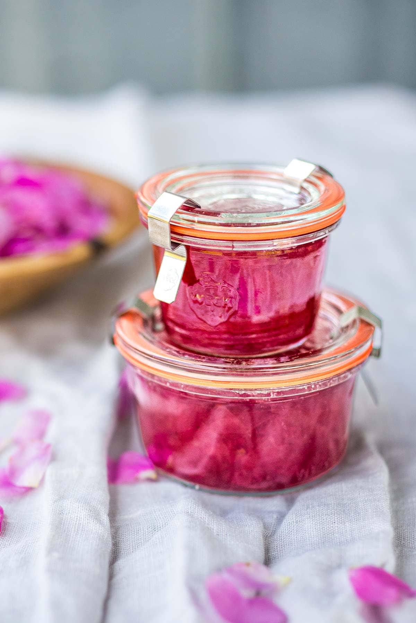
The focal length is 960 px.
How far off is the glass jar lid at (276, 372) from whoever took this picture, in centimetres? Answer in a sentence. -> The z-distance from the camera to the glass jar lid at (276, 372) is 31.4 centimetres.
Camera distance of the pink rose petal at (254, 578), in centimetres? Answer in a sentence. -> The range from the camera to the pink rose petal at (254, 578) is 29.4 centimetres.
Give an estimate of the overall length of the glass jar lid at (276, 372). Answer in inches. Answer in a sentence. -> Measured end to end, the glass jar lid at (276, 372) is approximately 3.5 inches.
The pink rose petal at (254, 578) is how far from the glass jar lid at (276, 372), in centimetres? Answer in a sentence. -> The distance of the glass jar lid at (276, 372) from the pink rose petal at (254, 578) is about 6.6 centimetres.
